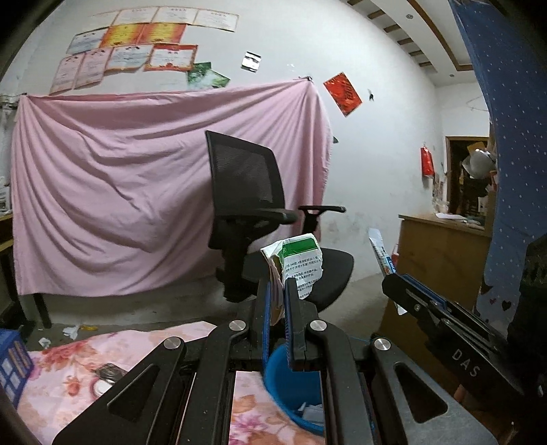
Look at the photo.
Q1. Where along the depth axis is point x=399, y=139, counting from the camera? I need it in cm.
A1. about 182.3 cm

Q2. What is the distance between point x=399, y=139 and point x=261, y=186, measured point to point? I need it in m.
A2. about 1.842 m

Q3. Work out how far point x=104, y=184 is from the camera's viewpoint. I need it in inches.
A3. about 28.8 in

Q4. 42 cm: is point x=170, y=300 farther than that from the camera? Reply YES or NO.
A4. YES

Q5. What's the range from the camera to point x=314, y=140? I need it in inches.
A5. about 46.1 in

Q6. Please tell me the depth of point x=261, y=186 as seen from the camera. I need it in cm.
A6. about 93.7 cm

